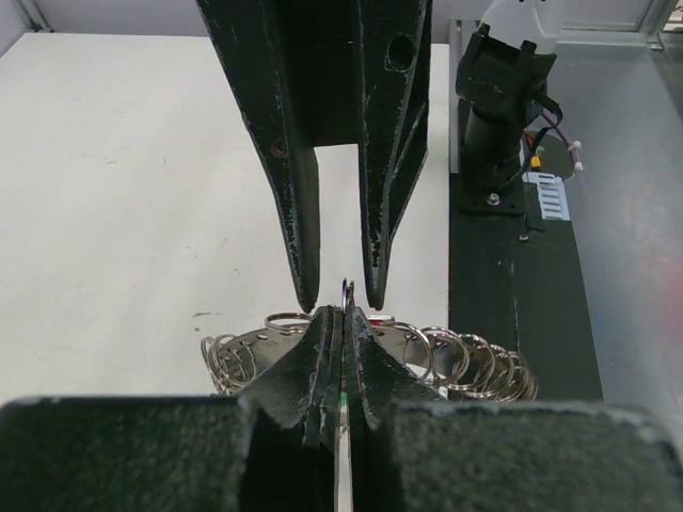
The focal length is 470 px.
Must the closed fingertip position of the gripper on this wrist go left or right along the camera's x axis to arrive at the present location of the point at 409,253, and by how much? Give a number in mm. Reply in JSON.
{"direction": "right", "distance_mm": 69}

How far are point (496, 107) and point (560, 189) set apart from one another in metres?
0.14

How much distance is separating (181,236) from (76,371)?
0.17 meters

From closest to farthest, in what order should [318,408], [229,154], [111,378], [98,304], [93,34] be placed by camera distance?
[318,408]
[111,378]
[98,304]
[229,154]
[93,34]

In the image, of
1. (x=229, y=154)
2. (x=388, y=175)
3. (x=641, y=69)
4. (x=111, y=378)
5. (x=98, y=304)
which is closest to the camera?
(x=388, y=175)

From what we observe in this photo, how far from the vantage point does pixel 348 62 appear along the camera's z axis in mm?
146

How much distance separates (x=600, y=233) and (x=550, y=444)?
1.682ft

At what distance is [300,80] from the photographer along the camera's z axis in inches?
5.97

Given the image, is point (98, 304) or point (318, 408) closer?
point (318, 408)

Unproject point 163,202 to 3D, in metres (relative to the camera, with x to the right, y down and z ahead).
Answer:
(-0.203, -0.062, 0.533)

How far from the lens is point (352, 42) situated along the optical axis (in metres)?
0.14

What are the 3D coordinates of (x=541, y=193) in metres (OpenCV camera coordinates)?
(0.222, -0.069, 0.510)

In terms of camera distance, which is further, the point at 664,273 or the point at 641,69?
the point at 641,69

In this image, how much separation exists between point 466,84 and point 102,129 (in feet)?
1.53

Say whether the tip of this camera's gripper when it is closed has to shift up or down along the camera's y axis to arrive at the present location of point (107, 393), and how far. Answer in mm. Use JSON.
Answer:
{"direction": "down", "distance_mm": 100}

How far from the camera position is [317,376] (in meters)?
0.09

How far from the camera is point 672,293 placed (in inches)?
16.81

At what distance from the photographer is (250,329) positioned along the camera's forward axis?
1.418 feet

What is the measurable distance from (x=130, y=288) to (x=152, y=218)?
3.60 inches

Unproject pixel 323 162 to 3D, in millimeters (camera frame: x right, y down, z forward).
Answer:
(-21, -112, 558)

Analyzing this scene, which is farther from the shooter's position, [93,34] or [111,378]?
[93,34]

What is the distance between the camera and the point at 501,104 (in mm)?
441

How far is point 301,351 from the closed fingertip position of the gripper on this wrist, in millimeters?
47

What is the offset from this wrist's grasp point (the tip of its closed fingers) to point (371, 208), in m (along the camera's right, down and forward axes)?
(0.009, -0.035, 0.003)

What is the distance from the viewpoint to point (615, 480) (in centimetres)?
3.0

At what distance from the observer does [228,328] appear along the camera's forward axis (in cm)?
43.5

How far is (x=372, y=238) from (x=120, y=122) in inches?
23.00
